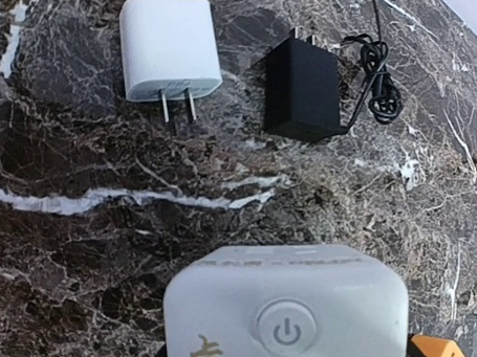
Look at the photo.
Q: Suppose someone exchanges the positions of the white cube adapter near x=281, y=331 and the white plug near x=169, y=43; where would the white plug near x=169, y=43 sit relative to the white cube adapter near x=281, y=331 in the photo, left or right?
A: right
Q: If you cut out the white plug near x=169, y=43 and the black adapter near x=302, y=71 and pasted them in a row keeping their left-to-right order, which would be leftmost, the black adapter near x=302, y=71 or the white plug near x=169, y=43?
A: the white plug
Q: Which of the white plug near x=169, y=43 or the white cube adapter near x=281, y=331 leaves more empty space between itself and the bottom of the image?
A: the white plug
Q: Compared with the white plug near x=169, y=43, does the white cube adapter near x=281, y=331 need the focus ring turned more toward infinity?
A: no
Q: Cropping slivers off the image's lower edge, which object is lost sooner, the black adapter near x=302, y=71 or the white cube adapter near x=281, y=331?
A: the white cube adapter
